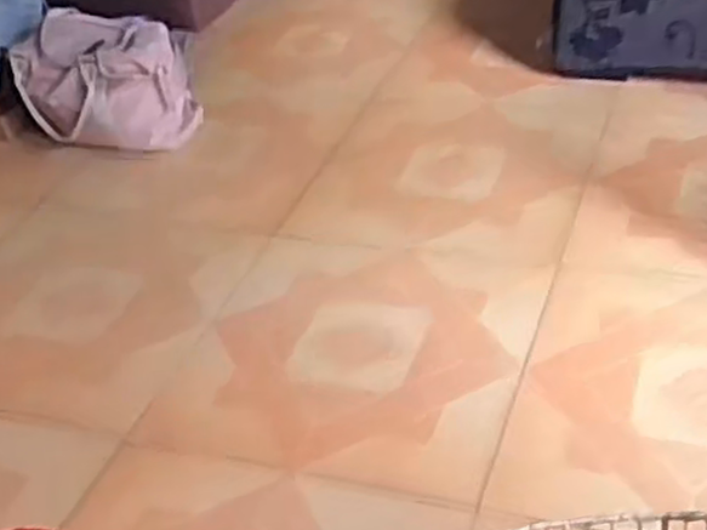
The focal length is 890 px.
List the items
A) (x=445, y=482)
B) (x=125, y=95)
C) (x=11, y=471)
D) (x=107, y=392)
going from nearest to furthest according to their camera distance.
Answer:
(x=445, y=482) → (x=11, y=471) → (x=107, y=392) → (x=125, y=95)

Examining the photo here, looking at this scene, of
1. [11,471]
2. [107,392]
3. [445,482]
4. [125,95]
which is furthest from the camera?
[125,95]

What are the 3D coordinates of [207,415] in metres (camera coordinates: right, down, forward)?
(-0.226, 0.238, 1.389)

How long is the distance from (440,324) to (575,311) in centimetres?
23.5

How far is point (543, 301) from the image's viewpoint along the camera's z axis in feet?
5.074

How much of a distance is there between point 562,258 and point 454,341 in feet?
0.926

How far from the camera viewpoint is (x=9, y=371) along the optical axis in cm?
166.9

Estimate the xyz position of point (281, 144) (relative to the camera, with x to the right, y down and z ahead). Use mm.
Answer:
(-162, -273, 2125)

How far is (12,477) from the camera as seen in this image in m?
1.416

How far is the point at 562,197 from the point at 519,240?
0.185 m

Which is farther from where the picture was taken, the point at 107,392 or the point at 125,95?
the point at 125,95

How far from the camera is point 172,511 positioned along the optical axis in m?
1.294

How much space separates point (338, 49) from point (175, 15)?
0.454m

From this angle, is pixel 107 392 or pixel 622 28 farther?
pixel 622 28

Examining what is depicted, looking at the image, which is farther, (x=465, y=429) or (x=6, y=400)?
(x=6, y=400)

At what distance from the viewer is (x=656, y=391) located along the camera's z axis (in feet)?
4.566

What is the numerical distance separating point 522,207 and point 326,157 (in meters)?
0.472

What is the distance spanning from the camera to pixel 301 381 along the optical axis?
143.7 centimetres

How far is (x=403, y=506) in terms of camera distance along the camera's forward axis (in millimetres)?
1247

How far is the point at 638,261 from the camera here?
60.65 inches

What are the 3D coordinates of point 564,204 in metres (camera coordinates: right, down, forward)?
(0.429, -0.120, 1.785)

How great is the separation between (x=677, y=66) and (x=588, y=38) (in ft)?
0.704

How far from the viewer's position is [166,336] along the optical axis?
1643mm
